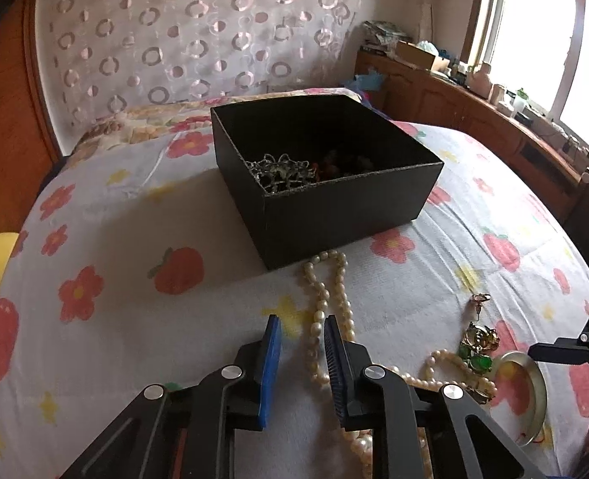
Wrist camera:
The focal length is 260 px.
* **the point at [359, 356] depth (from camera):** 3 in
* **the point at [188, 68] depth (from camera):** 56 in
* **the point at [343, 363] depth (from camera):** 3 in
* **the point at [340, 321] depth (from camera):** 5 in
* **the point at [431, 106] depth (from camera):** 51 in
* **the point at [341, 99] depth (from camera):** 8 in
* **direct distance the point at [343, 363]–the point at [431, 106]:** 67 in
